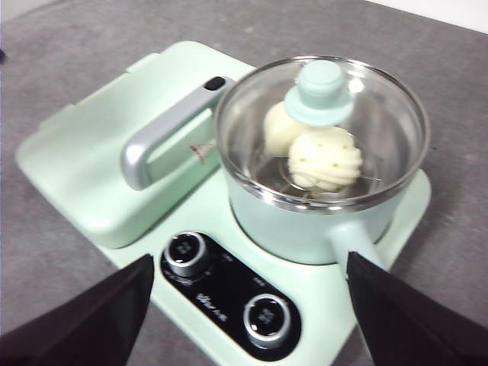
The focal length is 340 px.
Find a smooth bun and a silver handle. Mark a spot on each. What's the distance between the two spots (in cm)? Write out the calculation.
Smooth bun: pixel (282, 128), depth: about 29.4 cm
Silver handle: pixel (164, 130), depth: about 29.6 cm
Difference in the image plane: about 10.2 cm
Depth difference = 29.6 - 29.4 = 0.2 cm
Straight-line distance = sqrt(difference in the image plane^2 + depth difference^2) = sqrt(10.2^2 + 0.2^2) = 10.2 cm
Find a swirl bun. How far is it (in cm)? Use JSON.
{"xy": [327, 160], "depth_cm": 25.9}
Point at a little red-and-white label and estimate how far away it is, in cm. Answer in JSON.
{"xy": [200, 151], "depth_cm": 32.9}
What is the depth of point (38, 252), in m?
0.37
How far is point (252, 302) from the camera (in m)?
0.25
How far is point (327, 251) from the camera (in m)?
0.26
